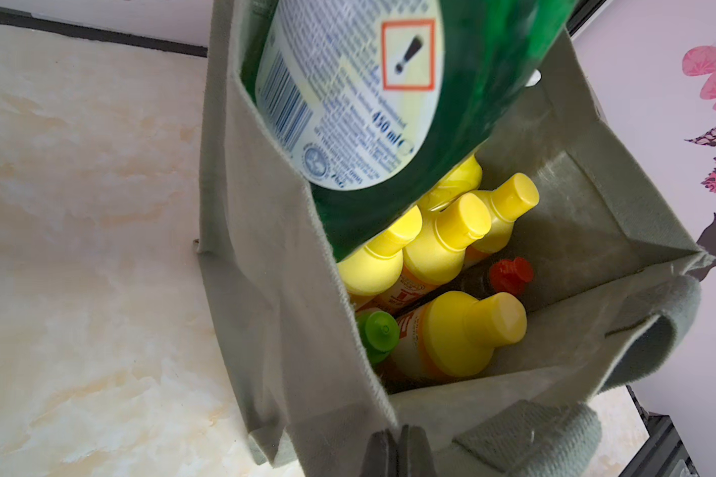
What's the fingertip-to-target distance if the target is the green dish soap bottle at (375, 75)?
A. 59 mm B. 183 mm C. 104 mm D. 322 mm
C. 104 mm
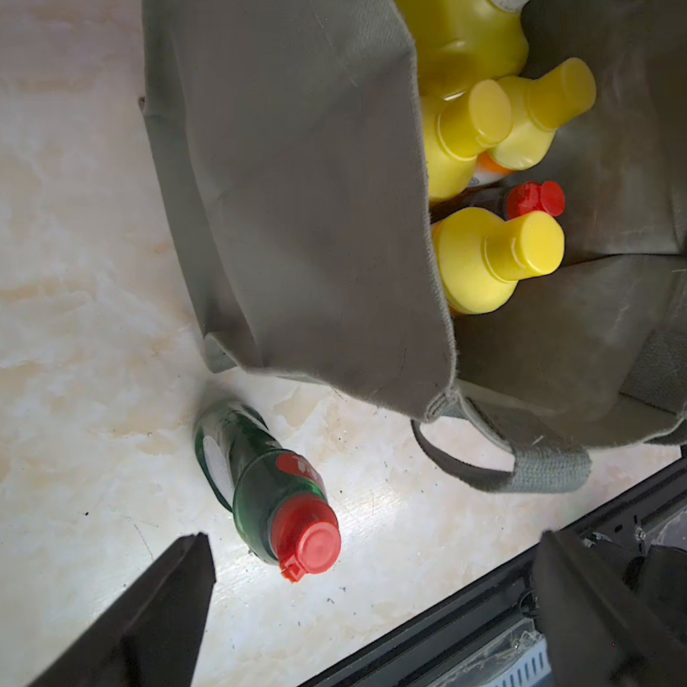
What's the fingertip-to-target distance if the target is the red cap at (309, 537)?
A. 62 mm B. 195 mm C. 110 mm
C. 110 mm
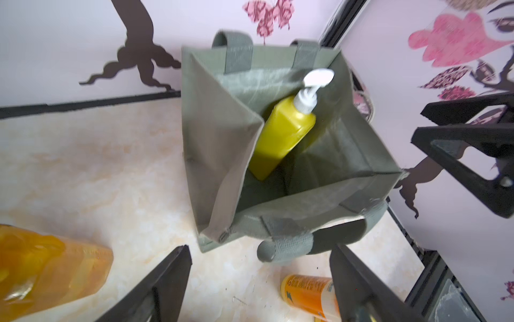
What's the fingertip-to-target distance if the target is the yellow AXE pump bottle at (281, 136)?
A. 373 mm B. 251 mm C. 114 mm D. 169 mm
B. 251 mm
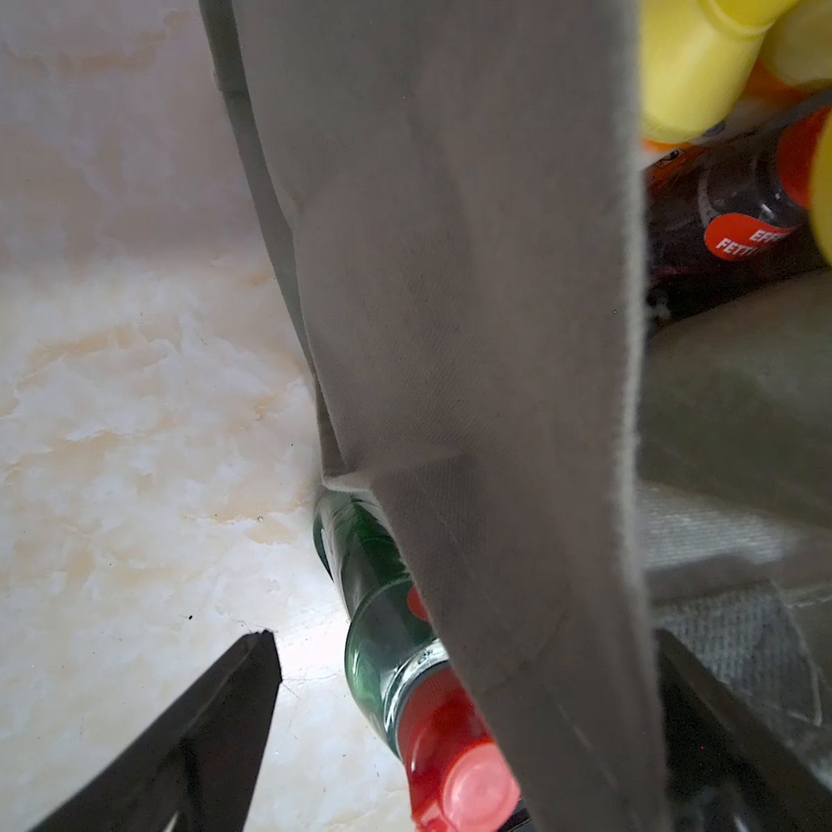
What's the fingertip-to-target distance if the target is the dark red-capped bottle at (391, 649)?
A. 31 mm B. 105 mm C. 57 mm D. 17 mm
C. 57 mm
